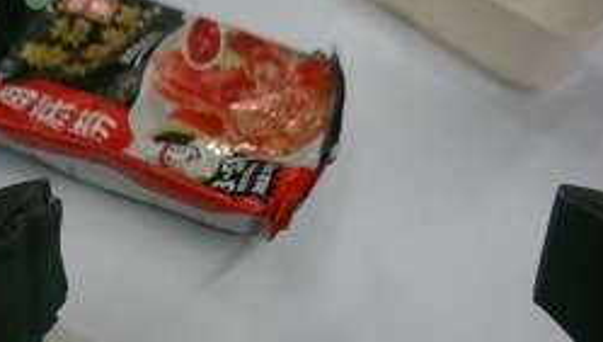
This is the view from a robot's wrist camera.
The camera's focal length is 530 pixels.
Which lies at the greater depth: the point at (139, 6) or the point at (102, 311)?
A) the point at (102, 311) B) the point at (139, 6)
B

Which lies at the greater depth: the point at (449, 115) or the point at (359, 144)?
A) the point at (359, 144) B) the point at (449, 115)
B

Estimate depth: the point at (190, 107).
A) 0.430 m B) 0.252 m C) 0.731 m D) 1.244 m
B

